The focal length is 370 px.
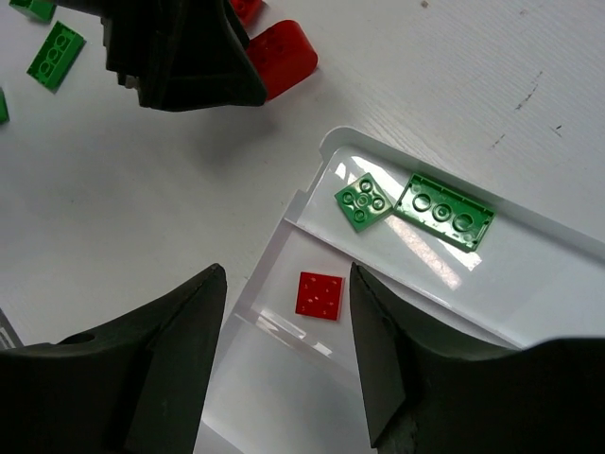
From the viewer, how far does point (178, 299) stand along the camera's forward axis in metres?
0.104

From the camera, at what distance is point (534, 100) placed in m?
0.269

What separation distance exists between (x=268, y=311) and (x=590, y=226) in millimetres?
241

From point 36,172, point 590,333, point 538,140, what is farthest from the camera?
point 36,172

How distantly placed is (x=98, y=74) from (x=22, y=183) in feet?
0.458

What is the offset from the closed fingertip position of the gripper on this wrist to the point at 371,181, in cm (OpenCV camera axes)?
(5.6, -5.4, 12.1)

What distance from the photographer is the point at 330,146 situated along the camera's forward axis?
295 millimetres

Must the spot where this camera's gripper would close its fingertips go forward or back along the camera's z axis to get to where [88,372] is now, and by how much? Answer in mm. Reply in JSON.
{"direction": "back", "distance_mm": 94}

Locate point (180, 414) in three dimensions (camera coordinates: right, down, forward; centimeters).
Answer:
(-3.2, 4.8, 9.6)

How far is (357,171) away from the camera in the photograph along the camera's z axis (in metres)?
0.293

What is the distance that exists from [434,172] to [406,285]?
0.275ft

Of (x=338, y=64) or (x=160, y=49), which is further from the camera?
(x=338, y=64)

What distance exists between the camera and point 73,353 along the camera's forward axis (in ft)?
0.198

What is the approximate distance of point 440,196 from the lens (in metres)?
0.270

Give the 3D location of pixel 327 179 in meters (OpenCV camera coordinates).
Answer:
(0.020, -0.043, 0.299)

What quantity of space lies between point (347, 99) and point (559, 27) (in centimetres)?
16.1

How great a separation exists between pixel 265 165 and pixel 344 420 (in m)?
0.212

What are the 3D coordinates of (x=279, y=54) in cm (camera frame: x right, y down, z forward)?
(-1.8, -13.6, 28.2)

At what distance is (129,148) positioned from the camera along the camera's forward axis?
0.353 metres

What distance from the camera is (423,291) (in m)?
0.272

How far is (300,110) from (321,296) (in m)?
0.157

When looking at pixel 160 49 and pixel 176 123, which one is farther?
pixel 176 123

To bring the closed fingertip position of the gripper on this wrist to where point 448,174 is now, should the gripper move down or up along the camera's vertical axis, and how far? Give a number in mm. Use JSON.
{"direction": "up", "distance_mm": 56}

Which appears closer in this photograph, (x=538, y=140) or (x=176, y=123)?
(x=538, y=140)

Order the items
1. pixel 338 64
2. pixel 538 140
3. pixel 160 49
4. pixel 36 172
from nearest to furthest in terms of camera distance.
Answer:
pixel 160 49, pixel 538 140, pixel 338 64, pixel 36 172

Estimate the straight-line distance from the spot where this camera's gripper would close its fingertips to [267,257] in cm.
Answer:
15.5

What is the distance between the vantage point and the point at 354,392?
27.8 centimetres
